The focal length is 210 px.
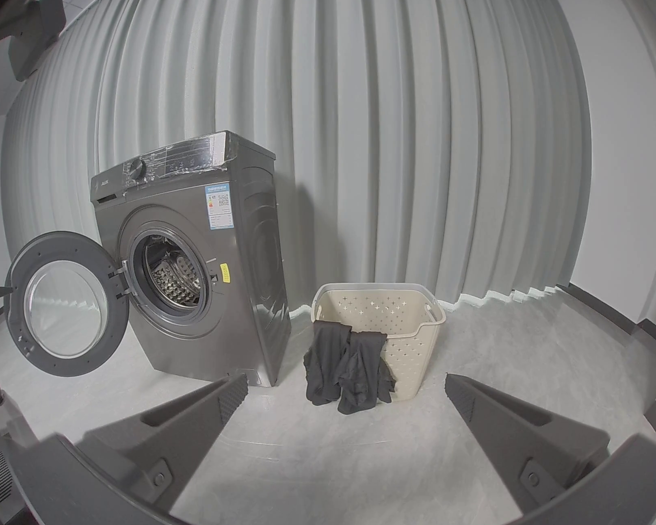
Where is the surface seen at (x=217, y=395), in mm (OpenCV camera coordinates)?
(-46, 54, 71)

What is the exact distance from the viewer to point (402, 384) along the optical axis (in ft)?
1.918

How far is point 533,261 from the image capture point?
1050 mm

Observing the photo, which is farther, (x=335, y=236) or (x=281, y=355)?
(x=335, y=236)

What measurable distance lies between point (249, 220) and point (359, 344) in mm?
452

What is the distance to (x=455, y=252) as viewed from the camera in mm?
1071

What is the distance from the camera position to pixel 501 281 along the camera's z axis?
1141 millimetres

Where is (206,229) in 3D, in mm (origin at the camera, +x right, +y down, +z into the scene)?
(-318, -87, 510)

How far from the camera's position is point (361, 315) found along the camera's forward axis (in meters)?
0.783

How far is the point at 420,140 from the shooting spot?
916 millimetres

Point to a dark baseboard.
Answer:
[617,319]

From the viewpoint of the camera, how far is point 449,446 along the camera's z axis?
436 mm

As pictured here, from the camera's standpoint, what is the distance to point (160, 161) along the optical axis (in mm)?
450

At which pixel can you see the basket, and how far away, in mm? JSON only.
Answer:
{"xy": [390, 316], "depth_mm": 771}

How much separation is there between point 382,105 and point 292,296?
1095 mm

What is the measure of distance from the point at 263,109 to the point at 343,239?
762 mm

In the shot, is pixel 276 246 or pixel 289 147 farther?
pixel 289 147

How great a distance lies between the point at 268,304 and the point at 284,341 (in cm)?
27.8

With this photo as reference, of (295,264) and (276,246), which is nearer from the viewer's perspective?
(276,246)
